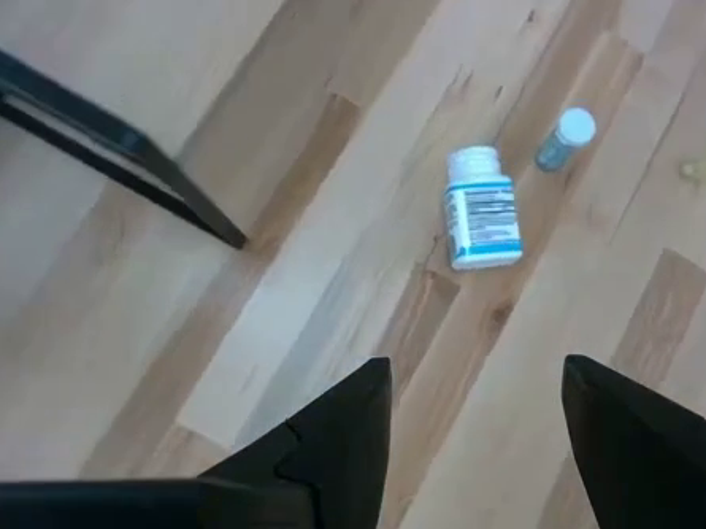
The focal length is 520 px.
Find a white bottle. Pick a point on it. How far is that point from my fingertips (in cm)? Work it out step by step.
Where the fingertips would meet: at (477, 381), depth ≈ 11.0 cm
White bottle: at (483, 227), depth ≈ 36.6 cm
Ahead = object depth − fingertip depth = 36.6 − 11.0 = 25.6 cm
Right of the fingertips ≈ 2.8 cm
Down from the fingertips ≈ -6.4 cm
Total distance = √(ahead² + right² + down²) = √(25.6² + 2.8² + (-6.4)²) = 26.5 cm
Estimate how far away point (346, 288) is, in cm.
38.8
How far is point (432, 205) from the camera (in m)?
0.404
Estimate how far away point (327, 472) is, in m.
0.063
